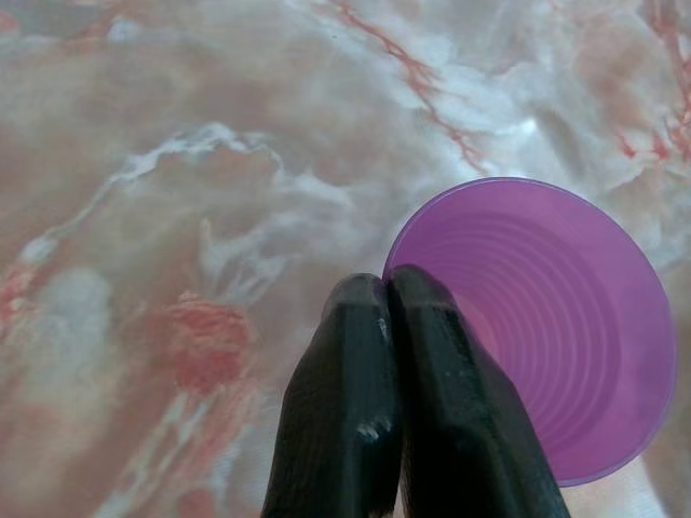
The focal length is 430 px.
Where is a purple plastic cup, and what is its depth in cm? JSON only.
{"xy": [557, 291], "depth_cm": 14.7}
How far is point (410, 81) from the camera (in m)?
0.26
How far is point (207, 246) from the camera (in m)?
0.20
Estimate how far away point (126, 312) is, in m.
0.18
